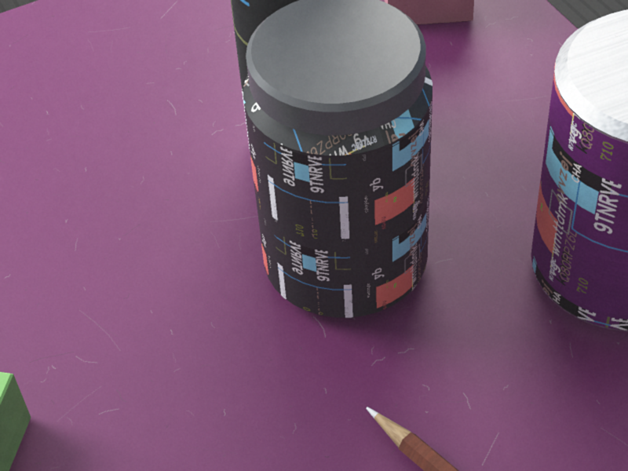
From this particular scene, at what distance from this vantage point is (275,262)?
1.610ft

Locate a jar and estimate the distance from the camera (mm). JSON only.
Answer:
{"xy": [341, 153], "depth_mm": 426}

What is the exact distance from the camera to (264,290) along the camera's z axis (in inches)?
20.27

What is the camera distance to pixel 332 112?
415mm

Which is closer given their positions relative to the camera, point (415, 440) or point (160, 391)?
point (415, 440)

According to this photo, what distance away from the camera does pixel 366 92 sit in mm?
417

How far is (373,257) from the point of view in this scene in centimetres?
47.0

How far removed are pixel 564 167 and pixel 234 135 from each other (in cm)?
18.6

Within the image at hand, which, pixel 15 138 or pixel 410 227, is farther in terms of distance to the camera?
pixel 15 138

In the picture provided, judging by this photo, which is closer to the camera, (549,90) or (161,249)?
(161,249)

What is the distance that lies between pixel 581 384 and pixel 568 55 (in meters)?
0.129

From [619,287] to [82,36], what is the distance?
1.029 feet

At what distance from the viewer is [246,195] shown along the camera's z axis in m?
0.552

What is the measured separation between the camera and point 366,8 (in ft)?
1.468

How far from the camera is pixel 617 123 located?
0.414 m

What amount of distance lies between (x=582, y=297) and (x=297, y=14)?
157mm

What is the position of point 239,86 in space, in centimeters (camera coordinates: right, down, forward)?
(-3.7, -7.3, 60.1)

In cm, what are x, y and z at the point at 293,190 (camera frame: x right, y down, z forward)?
(-0.7, -1.6, 44.6)
